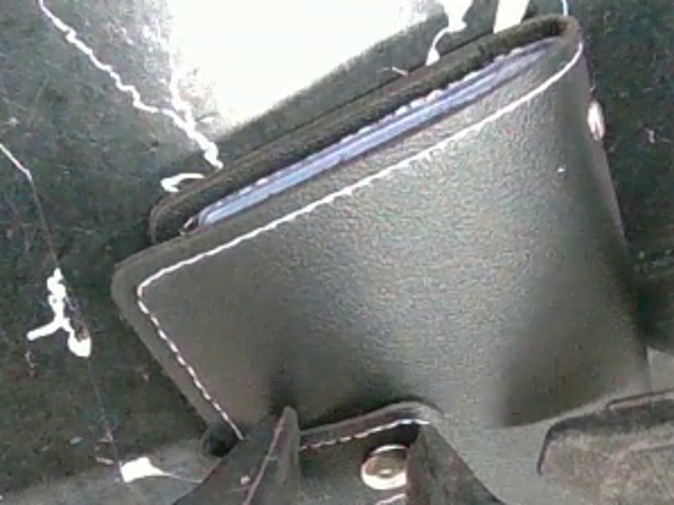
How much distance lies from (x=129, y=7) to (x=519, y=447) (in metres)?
0.104

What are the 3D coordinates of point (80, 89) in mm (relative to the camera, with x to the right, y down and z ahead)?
(-35, -22, 125)

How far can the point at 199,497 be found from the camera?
0.104 metres

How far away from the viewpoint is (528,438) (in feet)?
0.546

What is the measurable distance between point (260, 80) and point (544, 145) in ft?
0.143

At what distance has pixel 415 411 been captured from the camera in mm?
151

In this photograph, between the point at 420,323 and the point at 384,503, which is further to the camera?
the point at 384,503

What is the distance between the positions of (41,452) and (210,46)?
0.240 ft

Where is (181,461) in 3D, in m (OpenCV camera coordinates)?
(-0.028, 0.038, 0.159)

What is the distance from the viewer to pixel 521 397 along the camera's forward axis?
158mm

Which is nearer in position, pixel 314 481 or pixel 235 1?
pixel 235 1

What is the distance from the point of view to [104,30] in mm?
123

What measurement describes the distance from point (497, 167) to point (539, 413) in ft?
0.174

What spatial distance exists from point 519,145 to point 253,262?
4.3cm

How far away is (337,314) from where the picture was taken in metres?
0.139

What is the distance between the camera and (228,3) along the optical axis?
0.127 meters

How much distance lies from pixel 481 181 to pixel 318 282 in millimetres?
29

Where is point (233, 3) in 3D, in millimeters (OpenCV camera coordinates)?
(-14, -35, 127)

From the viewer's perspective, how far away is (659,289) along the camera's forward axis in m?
0.169

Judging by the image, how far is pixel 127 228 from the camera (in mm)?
136

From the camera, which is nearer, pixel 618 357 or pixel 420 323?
pixel 420 323
